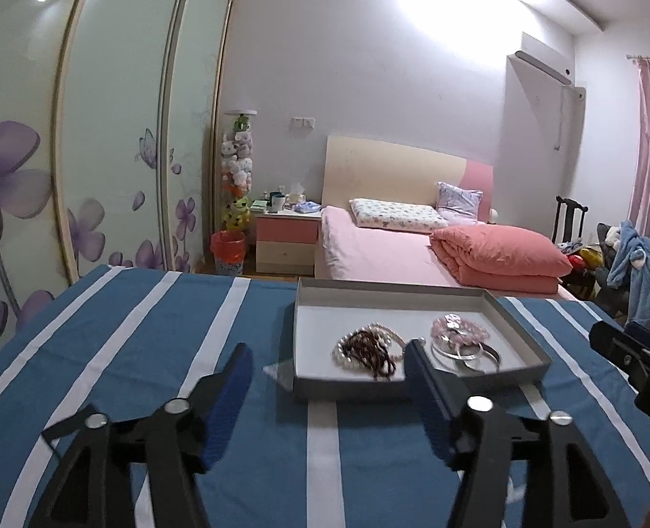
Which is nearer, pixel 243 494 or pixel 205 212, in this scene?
pixel 243 494

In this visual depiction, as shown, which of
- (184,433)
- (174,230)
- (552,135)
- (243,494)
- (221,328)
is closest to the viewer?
(184,433)

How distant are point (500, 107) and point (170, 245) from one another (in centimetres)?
282.1

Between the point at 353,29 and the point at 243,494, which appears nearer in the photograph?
the point at 243,494

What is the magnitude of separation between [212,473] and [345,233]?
163.0 cm

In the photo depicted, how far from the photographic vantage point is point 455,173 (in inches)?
86.70

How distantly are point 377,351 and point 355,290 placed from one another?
13.4cm

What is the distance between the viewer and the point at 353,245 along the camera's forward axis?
1583 millimetres

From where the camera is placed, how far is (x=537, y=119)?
207.0 cm

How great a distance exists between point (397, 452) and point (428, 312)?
26.4 centimetres

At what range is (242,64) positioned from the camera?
72.77 inches

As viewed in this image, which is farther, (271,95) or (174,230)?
(271,95)

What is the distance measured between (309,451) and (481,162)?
2666 mm

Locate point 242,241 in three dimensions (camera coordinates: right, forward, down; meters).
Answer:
(-0.564, 1.967, -0.154)

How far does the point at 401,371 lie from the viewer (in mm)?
315

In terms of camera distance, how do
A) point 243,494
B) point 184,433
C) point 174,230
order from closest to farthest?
point 184,433
point 243,494
point 174,230

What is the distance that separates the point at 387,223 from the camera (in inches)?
74.43

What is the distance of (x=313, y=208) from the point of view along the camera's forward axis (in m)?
2.103

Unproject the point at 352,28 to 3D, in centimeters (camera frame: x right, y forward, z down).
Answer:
(20.9, 178.0, -186.3)

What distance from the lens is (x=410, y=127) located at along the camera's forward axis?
211.7 cm

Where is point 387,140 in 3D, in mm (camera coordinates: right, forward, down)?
(489, 2154, -973)

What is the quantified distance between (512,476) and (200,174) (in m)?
2.178

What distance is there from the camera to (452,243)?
1448mm
